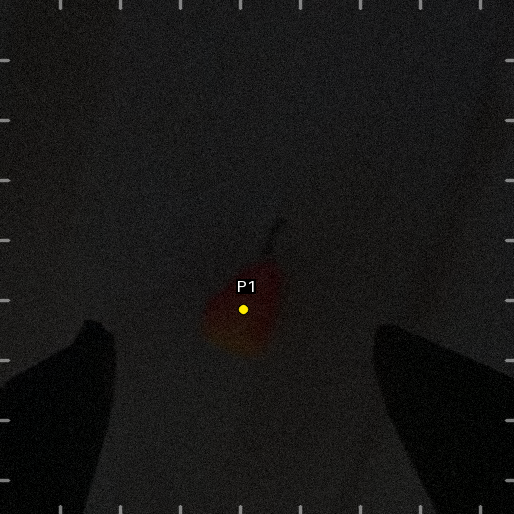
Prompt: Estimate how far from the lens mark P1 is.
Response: Approximately 16.1cm.

